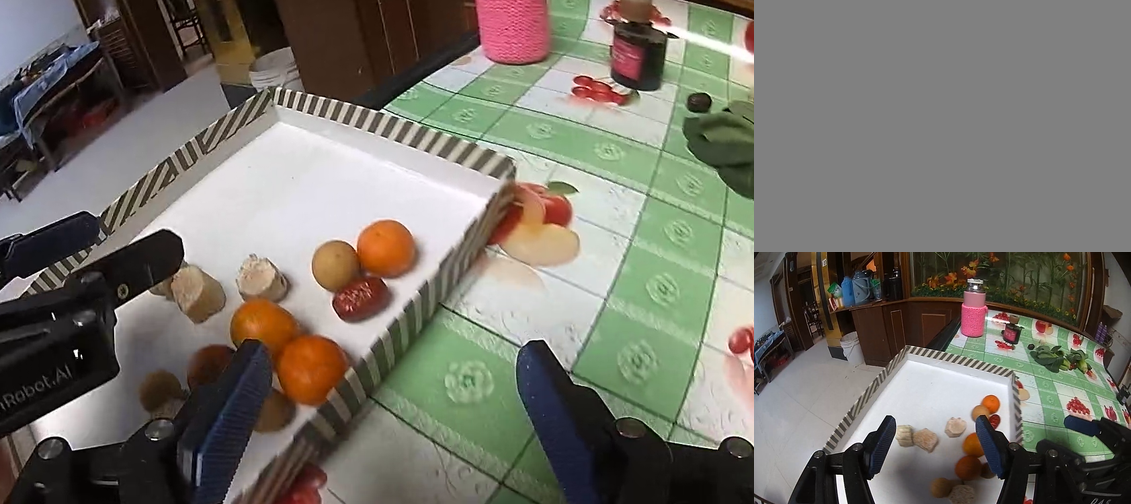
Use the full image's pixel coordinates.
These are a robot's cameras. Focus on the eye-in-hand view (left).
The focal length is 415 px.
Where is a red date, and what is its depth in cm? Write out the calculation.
Position in the image: (360, 298)
Endpoints: (337, 315), (387, 285)
Size in the image = √((387 - 337)² + (315 - 285)²) = 58 px
Actual size ≈ 2.9 cm
Depth = focal length · actual size / size in the image = 415 · 2.9 / 58 = 20.8 cm
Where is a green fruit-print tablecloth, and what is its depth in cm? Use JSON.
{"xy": [684, 312], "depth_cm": 17.6}
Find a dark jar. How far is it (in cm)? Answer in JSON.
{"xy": [640, 49], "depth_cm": 30.6}
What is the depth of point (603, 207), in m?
0.238
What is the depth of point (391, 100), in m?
0.378
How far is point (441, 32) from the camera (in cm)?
133.7
